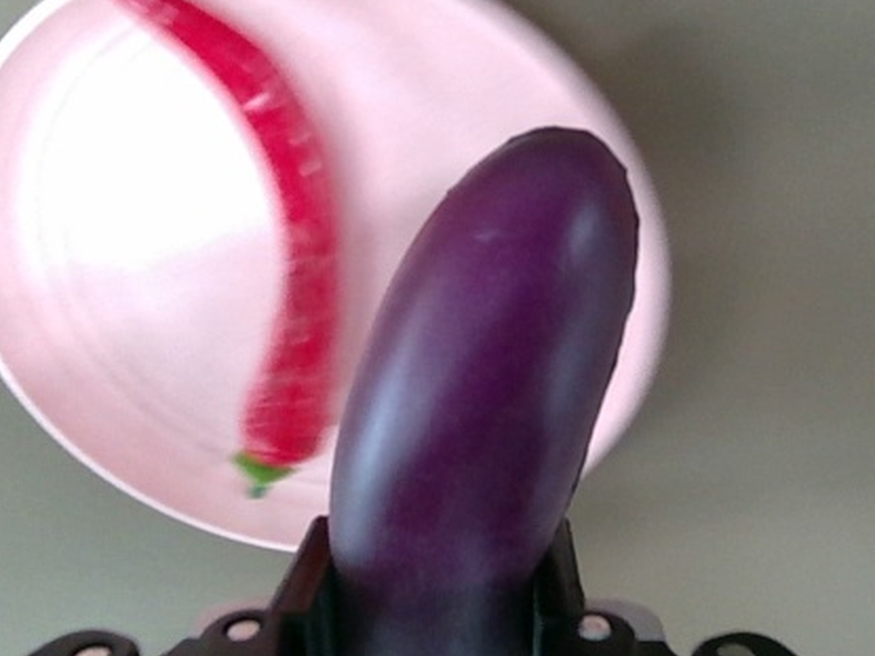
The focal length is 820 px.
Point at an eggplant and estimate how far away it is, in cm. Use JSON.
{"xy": [494, 340], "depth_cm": 11.4}
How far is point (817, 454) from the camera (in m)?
0.282
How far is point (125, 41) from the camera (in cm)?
21.3
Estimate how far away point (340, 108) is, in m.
0.224
